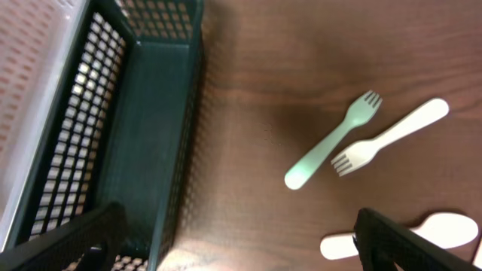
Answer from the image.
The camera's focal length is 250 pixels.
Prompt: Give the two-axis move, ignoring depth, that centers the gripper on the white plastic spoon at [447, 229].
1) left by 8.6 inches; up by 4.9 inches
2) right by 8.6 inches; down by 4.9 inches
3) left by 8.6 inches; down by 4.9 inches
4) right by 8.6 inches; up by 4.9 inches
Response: 2)

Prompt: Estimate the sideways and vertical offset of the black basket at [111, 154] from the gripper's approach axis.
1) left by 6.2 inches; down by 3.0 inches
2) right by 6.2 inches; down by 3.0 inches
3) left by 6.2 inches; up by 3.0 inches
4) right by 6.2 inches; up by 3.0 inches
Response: 1)

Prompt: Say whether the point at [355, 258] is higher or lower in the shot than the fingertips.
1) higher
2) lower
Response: 2)

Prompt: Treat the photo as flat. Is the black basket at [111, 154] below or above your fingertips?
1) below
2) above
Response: 2)

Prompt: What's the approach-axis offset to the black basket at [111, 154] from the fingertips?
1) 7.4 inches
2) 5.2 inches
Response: 1)

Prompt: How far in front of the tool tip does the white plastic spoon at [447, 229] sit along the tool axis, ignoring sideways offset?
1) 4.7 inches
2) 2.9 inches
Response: 1)

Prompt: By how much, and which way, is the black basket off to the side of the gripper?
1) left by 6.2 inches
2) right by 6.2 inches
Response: 1)

